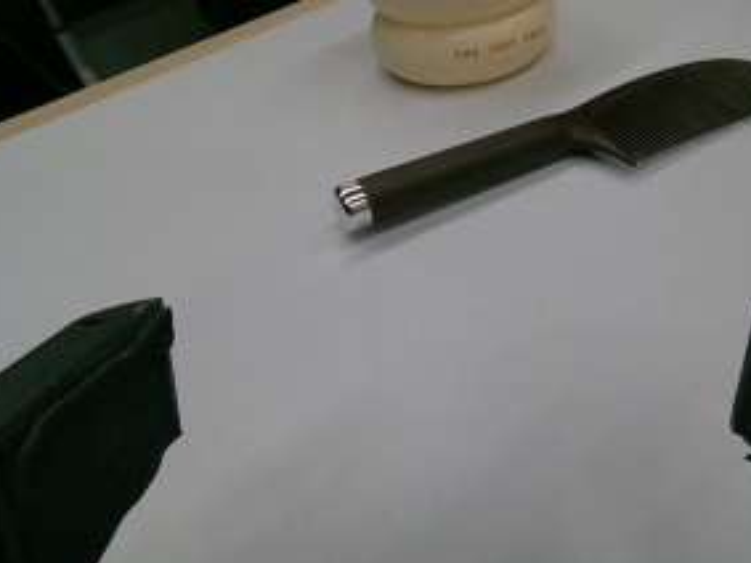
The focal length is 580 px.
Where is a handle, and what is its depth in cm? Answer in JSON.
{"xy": [391, 195], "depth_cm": 22.0}
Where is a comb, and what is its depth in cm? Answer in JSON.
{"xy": [693, 99], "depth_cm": 25.5}
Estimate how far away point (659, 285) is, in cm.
19.1
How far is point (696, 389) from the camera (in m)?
0.163
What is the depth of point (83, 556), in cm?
6.9
